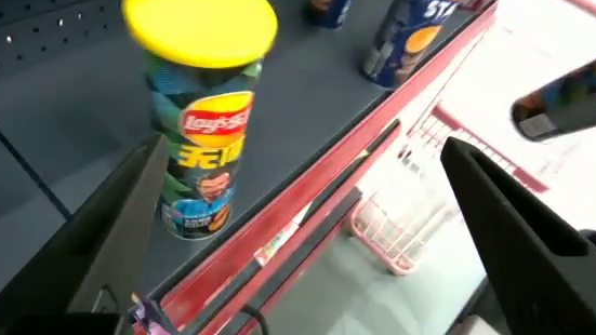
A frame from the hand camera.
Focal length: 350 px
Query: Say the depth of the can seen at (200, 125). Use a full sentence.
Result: The can seen at (200, 125) sits 203 mm from the camera.
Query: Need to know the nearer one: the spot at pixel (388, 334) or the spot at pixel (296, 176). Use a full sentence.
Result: Checking the spot at pixel (388, 334) against the spot at pixel (296, 176), the one with less depth is the spot at pixel (296, 176).
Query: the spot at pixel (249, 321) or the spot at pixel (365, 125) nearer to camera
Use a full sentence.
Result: Looking at the spot at pixel (249, 321) and the spot at pixel (365, 125), the camera sits closer to the spot at pixel (365, 125).
